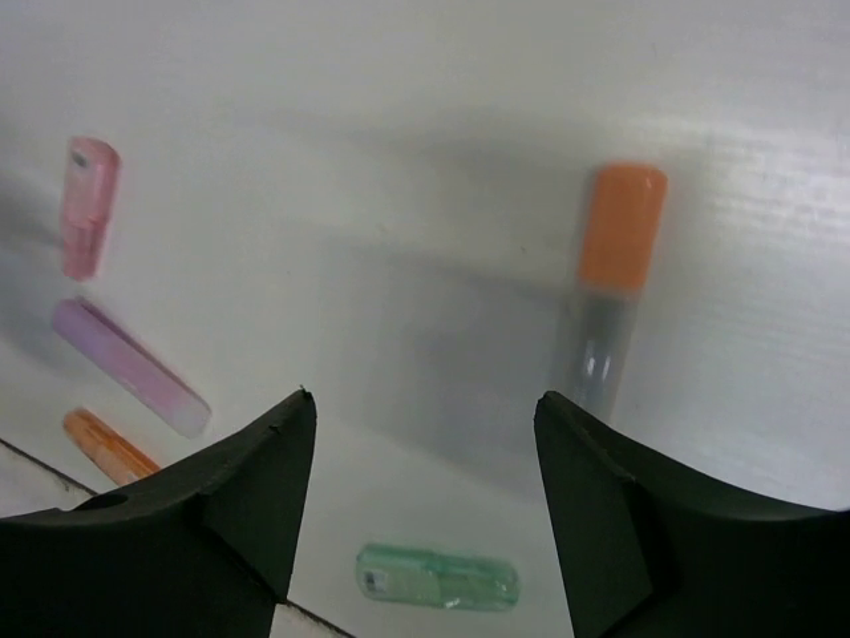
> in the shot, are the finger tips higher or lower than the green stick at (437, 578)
higher
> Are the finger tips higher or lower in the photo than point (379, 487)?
higher
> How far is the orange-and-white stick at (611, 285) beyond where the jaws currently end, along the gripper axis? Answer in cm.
5.1 cm
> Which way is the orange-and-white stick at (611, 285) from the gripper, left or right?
right
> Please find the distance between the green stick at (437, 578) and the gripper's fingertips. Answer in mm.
144 mm
